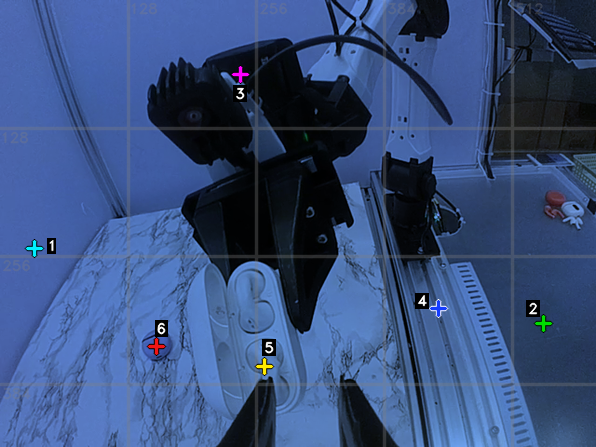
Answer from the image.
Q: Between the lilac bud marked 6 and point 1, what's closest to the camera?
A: the lilac bud marked 6
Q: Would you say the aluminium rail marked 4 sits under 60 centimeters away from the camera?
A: yes
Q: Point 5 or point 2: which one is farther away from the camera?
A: point 2
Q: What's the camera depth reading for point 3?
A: 20.4 centimeters
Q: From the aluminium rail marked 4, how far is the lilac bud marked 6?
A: 41.6 centimeters
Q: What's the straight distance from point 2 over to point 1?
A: 96.7 centimeters
